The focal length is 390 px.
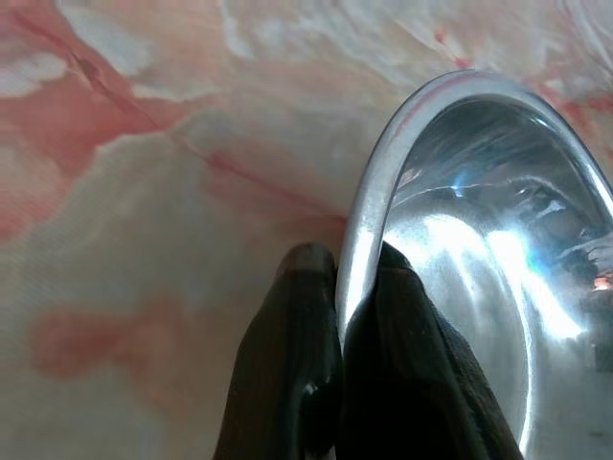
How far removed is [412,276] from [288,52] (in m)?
0.144

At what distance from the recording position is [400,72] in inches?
8.11

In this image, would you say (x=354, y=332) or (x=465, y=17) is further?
(x=465, y=17)

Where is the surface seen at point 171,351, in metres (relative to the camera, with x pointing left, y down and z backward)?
(0.043, 0.037, -0.120)

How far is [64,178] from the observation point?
12.7 cm

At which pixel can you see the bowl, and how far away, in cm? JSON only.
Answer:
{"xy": [478, 267], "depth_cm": 15.7}

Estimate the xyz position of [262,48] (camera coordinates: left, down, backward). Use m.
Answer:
(0.022, -0.084, -0.176)

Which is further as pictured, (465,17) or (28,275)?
(465,17)

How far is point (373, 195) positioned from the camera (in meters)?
0.075

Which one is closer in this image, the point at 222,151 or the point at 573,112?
the point at 222,151

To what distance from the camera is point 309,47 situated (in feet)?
0.610

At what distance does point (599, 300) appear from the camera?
158mm

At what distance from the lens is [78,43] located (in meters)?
0.141

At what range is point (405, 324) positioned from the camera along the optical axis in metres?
0.063

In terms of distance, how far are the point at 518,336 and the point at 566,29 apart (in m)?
0.311

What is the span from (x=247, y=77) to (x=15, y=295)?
4.71 inches

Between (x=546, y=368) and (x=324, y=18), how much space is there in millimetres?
190

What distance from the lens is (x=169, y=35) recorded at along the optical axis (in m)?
0.156
